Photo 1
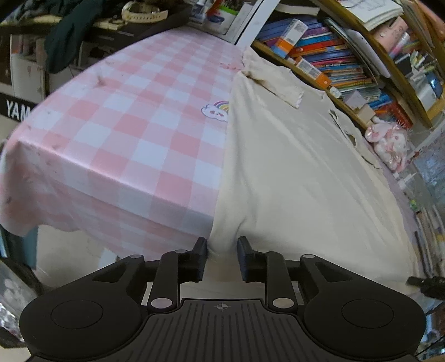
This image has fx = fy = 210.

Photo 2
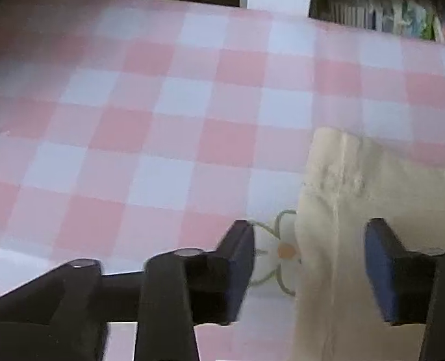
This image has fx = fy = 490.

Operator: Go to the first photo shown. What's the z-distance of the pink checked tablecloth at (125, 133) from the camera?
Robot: 15.1cm
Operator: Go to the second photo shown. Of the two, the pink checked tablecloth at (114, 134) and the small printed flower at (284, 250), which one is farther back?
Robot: the pink checked tablecloth
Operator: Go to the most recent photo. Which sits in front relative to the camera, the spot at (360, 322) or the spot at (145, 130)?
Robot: the spot at (360, 322)
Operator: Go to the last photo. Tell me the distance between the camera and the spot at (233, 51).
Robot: 25.8cm
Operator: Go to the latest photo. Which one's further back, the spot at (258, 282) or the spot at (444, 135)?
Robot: the spot at (444, 135)
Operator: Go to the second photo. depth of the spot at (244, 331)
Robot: 17.3cm
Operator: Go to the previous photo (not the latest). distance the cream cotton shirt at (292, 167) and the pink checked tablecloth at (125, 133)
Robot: 18.6cm
